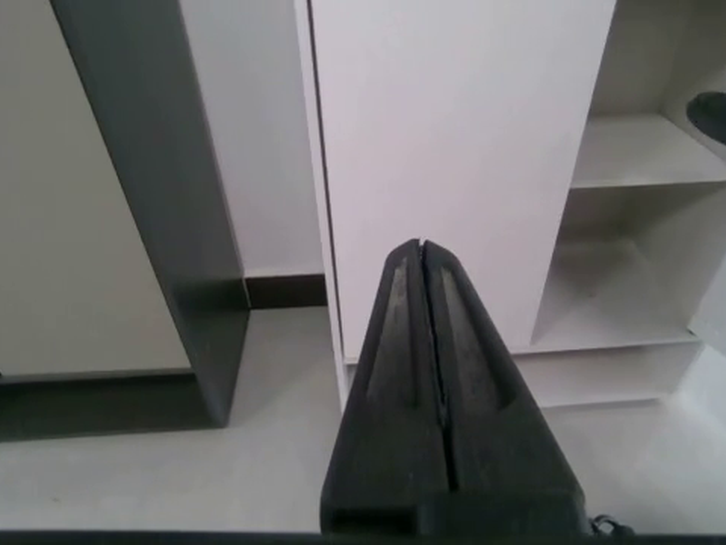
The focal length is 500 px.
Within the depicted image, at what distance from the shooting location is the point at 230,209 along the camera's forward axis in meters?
0.782

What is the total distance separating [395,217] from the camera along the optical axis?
492 mm

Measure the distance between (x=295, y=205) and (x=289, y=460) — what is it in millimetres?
376

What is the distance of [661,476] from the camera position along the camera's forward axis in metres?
0.626

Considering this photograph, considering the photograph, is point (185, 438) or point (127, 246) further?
point (185, 438)

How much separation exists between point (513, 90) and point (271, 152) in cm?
40.3

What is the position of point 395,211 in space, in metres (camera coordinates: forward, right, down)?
(0.489, 0.033, -0.060)

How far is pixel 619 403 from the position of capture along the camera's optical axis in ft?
2.340

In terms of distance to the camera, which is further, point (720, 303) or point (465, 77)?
point (720, 303)

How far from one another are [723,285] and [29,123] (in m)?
0.744

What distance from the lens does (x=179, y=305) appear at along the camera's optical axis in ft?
1.847

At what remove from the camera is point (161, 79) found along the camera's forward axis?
0.539 metres

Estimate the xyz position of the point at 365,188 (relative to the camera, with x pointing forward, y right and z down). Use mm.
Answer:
(472, 3, -80)

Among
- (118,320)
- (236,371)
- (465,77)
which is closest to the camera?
(465,77)

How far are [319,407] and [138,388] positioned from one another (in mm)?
255

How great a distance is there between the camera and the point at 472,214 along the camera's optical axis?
493 mm

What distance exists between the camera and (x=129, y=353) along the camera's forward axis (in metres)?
0.596

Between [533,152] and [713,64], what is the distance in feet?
1.120

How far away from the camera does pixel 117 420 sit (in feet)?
2.250

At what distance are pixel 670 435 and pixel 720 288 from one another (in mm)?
224

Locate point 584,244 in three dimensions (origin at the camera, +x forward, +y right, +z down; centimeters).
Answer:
(76.7, 35.0, -4.4)

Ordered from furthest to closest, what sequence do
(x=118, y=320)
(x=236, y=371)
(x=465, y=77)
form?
(x=236, y=371)
(x=118, y=320)
(x=465, y=77)
